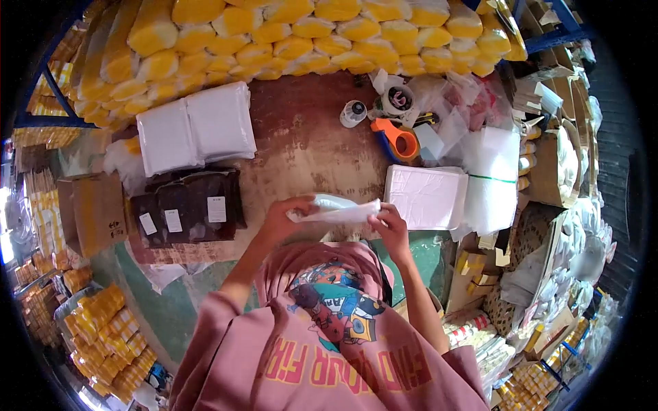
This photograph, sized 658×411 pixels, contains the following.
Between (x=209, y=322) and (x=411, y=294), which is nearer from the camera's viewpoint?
(x=209, y=322)

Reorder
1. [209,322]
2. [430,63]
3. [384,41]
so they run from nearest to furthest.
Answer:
[209,322]
[384,41]
[430,63]

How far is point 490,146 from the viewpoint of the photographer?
1.637 feet

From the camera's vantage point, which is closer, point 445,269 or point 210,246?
point 210,246

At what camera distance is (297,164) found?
2.054 feet

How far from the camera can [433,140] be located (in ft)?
1.865

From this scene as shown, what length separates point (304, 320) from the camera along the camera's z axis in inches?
11.67

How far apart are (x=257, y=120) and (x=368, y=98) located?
358mm

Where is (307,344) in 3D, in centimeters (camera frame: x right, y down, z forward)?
(-1.7, 19.0, 23.7)

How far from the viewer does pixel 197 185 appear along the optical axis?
0.492m

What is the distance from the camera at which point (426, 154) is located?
0.598m

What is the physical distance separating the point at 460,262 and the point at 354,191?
53.83 inches

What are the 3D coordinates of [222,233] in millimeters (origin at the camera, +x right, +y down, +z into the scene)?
(-272, 87, 539)

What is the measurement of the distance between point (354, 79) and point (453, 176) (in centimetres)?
44.5

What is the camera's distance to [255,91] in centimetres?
57.1

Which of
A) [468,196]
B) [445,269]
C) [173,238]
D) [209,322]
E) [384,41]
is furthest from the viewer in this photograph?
[445,269]

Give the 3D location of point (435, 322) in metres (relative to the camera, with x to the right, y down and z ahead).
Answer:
(0.235, 0.245, 0.334)

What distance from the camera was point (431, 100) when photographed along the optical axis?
1.854 feet

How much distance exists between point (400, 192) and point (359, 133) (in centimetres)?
22.0

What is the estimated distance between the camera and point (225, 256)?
664mm

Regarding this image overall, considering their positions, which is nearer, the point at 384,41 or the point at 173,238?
the point at 384,41

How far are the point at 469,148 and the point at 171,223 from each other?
963 mm

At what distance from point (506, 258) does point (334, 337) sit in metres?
1.630
